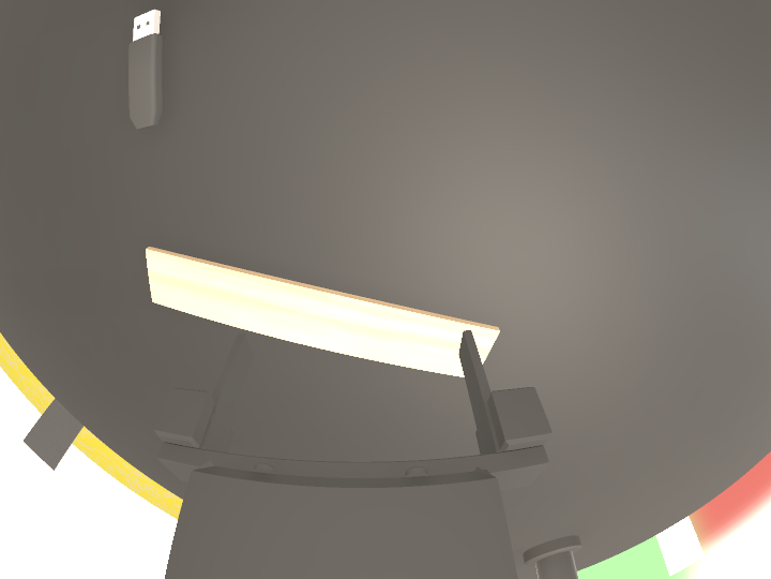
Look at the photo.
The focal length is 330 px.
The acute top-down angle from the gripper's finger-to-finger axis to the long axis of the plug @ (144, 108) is 88 deg.
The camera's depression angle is 61 deg.
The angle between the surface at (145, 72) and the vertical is 89 deg.
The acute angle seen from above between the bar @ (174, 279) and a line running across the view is 14 deg.
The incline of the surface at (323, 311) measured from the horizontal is 0 deg.
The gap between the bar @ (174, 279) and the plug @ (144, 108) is 5.7 centimetres.
